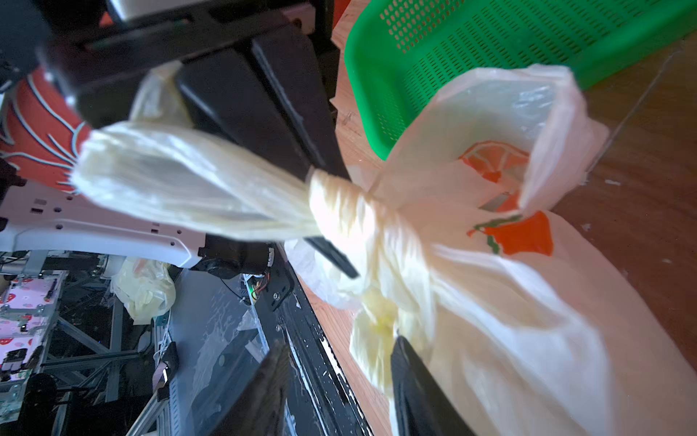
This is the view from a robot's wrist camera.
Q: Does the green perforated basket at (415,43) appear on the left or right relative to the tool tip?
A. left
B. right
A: B
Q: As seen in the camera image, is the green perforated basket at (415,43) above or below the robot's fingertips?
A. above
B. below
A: A
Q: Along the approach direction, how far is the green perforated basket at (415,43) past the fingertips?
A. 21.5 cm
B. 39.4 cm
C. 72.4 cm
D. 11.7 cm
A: B
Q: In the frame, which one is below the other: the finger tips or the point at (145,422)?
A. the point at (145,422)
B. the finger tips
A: A
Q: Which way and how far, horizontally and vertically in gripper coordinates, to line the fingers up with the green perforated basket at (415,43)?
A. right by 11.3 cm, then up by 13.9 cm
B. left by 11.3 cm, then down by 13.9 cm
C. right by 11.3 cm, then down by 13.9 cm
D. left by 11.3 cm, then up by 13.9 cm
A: A
